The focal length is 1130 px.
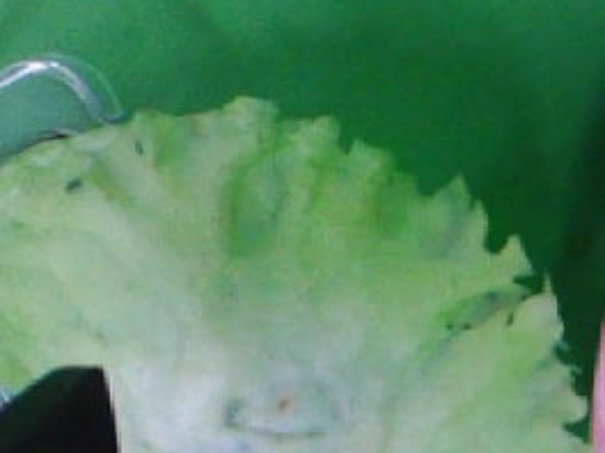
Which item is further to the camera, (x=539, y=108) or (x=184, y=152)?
(x=539, y=108)

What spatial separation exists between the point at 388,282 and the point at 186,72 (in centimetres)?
7.6

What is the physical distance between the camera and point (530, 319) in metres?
0.170

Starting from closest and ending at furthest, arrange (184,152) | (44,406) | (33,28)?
(44,406)
(184,152)
(33,28)

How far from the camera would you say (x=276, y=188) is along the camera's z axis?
0.554ft

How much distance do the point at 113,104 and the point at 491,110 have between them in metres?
0.075

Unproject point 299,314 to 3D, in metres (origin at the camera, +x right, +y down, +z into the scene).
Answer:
(0.000, 0.013, 0.171)

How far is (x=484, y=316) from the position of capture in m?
0.170

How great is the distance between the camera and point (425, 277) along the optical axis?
0.557 ft

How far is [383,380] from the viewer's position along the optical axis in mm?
171

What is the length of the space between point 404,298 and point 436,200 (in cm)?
1.6

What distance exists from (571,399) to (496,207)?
5.1 cm

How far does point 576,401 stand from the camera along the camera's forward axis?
0.567ft

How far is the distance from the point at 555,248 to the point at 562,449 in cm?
5.0

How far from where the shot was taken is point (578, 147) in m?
0.206

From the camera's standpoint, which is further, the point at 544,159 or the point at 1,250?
the point at 544,159

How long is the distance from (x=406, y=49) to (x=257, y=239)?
6.0 centimetres

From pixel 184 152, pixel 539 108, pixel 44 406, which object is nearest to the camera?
pixel 44 406

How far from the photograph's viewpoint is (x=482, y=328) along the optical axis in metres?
0.170

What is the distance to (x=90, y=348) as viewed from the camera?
18.2 centimetres

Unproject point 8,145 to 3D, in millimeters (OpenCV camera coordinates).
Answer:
(-59, -17, 238)

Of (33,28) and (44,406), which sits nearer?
(44,406)

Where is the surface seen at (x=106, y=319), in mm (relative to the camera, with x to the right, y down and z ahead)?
(-29, 14, 179)
